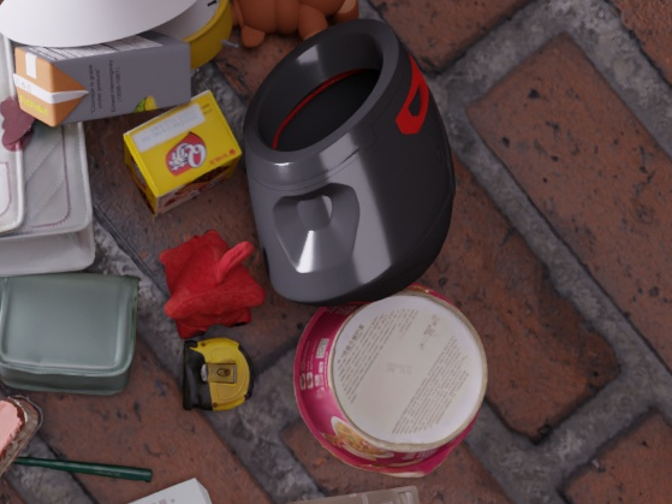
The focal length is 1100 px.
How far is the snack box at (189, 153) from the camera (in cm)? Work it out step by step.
Endpoints: (134, 179), (232, 129)
Physical span ≈ 9.5 cm
Span in pixels = √((232 - 134)² + (179 - 129)²) = 110 px
Depth = focal length · physical span / span in pixels = 1100 · 9.5 / 110 = 95.0 cm
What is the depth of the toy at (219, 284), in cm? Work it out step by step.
Endpoints: (164, 309), (260, 283)
Physical span ≈ 8.5 cm
Span in pixels = √((260 - 164)² + (309 - 283)²) = 99 px
Depth = focal length · physical span / span in pixels = 1100 · 8.5 / 99 = 94.4 cm
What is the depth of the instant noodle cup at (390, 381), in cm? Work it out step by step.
Endpoints: (293, 381), (487, 381)
Physical span ≈ 17.1 cm
Span in pixels = 487 - 293 = 194 px
Depth = focal length · physical span / span in pixels = 1100 · 17.1 / 194 = 97.0 cm
